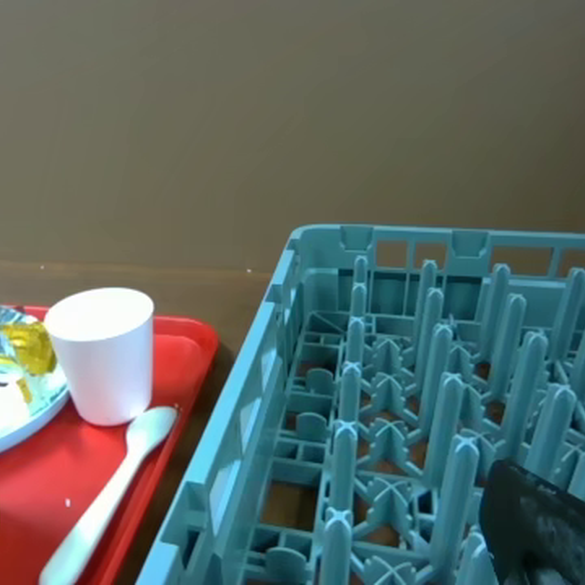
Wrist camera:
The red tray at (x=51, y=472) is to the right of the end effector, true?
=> No
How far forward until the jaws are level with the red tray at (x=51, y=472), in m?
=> 0.194
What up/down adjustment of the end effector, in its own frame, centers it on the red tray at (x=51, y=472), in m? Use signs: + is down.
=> 0.183
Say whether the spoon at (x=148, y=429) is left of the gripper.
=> Yes
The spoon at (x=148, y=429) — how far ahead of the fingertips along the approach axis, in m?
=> 0.224
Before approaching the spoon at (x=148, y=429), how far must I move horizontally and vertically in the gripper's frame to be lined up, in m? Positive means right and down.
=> [-0.058, 0.171]
